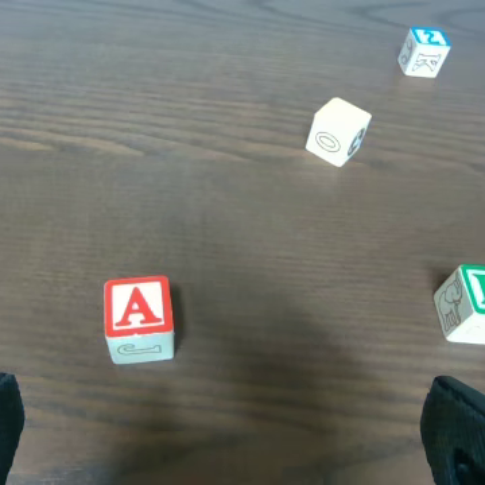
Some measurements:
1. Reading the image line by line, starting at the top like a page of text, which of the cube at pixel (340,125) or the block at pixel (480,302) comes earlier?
the cube
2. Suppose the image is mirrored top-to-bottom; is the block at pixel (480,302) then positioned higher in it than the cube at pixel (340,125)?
yes
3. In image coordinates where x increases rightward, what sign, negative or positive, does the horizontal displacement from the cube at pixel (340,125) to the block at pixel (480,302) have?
positive
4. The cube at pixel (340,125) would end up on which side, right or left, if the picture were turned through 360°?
right
